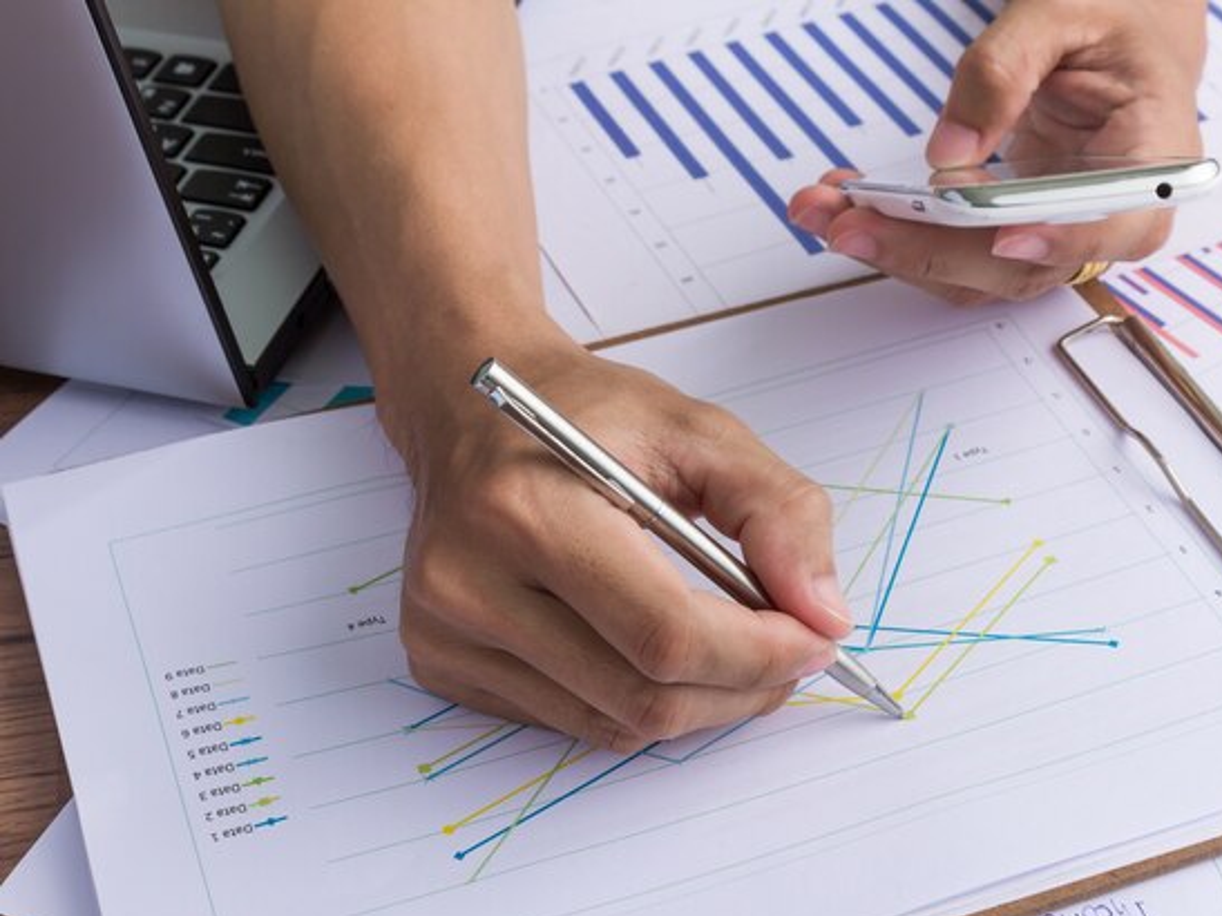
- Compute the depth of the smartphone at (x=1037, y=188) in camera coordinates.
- 65.9 centimeters.
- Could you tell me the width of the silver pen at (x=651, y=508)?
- 0.8 centimeters.
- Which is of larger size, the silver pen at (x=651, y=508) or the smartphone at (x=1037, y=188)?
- The silver pen.
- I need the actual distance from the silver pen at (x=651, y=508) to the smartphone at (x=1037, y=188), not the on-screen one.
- 14.8 centimeters.
